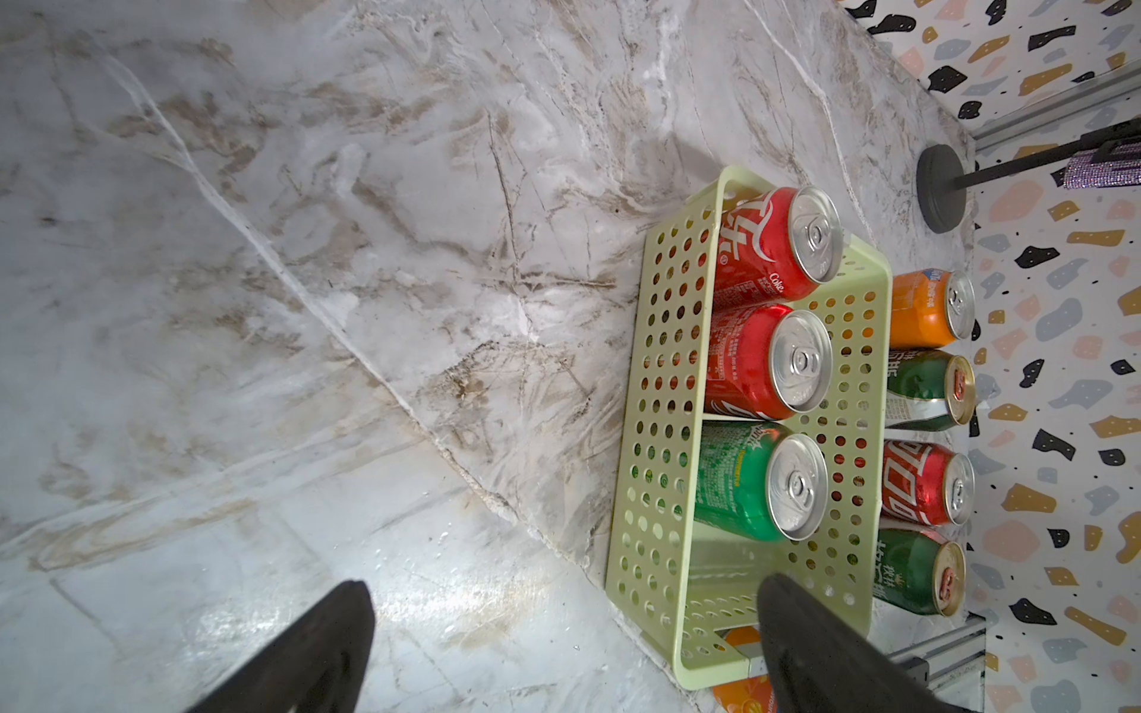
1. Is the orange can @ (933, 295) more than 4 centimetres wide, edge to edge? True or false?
True.
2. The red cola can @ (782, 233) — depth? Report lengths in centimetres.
Depth: 22.8 centimetres.
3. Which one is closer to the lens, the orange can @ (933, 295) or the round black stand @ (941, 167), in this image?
The orange can, it seems.
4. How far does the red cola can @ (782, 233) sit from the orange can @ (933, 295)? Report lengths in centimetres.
roughly 20.0 centimetres
